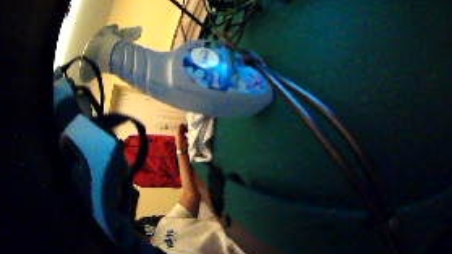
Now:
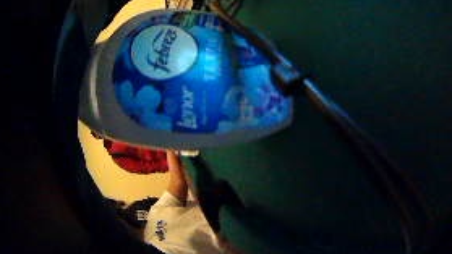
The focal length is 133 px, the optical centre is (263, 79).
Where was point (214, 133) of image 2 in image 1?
[226, 92]
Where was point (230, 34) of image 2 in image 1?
[234, 52]
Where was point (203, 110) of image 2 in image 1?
[222, 81]
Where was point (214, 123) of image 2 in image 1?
[226, 88]
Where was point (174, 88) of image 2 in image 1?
[209, 71]
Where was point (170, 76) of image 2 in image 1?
[208, 67]
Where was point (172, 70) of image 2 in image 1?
[208, 65]
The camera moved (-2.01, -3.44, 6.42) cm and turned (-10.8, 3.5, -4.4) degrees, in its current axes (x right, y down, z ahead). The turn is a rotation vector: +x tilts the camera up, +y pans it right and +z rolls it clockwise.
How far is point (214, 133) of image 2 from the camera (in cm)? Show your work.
Match in image 1: (226, 92)
Lens distortion: too large to triangulate
Estimated depth ≈ 4.9 cm
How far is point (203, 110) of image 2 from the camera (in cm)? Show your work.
Match in image 1: (222, 81)
Lens distortion: too large to triangulate
Estimated depth ≈ 4.7 cm
